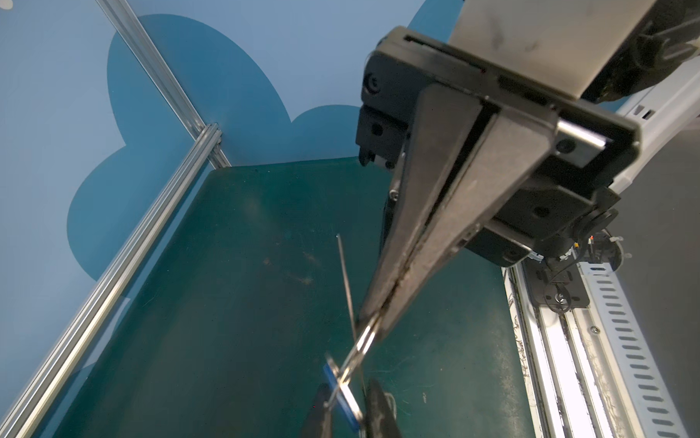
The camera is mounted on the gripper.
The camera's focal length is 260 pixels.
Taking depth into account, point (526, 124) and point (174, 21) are 702 mm apart.
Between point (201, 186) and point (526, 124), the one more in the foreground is point (526, 124).
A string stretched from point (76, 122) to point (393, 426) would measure 665 mm.
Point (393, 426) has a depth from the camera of 67 mm.
